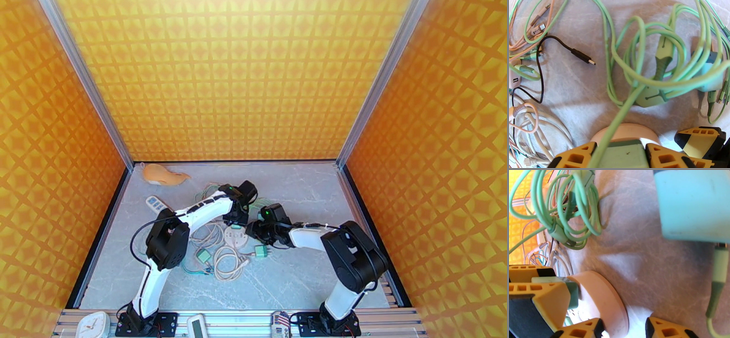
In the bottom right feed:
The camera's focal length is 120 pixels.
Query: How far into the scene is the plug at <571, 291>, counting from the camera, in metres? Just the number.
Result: 0.092
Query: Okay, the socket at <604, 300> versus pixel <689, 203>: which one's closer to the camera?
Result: pixel <689, 203>
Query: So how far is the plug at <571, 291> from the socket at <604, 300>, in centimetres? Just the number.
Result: 3.0
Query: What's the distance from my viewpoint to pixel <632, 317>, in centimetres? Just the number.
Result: 10.3
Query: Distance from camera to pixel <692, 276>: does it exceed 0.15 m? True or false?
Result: false
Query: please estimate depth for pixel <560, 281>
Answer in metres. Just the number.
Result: 0.088
